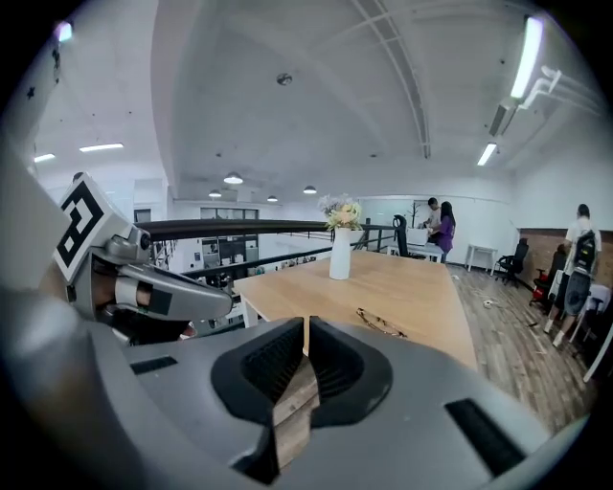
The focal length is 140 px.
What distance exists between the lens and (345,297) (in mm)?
468

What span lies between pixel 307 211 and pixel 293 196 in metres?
0.955

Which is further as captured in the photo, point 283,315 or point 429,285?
point 429,285

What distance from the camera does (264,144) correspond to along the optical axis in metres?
3.352

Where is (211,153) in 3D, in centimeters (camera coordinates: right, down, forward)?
(-272.1, -255.2, 316.2)

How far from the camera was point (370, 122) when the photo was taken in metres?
2.554

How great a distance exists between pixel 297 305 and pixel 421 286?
54.0cm

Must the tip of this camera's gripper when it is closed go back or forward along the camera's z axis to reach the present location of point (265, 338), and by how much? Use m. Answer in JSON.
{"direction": "back", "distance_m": 0.036}

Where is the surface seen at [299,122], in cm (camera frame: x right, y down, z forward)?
(-21.5, -275.4, 264.3)

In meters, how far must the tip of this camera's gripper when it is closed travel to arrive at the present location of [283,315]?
0.296

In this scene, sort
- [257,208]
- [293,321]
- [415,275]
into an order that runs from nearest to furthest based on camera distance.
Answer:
[293,321] < [415,275] < [257,208]

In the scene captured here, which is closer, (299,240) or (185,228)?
(185,228)

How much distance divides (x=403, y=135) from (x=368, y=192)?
7.366 ft

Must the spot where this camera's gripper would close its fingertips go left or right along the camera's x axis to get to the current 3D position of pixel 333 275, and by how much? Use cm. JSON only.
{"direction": "right", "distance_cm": 12.0}

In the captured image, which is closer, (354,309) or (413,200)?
(354,309)

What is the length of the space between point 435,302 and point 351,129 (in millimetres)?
3966

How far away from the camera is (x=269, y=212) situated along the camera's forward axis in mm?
6240

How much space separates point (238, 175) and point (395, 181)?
4.839 metres

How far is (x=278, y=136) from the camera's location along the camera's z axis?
3.076 m

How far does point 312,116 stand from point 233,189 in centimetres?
433.4

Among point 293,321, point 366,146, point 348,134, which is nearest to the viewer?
point 293,321

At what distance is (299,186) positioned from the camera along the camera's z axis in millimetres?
5754

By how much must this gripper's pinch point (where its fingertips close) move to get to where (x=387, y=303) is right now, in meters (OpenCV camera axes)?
(0.261, 0.138, 0.307)

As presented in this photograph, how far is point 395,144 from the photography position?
3.246 metres

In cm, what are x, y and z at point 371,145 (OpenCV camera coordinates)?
(180.2, -287.7, 350.6)

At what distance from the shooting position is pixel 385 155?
3911 millimetres

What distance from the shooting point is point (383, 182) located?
14.558 ft
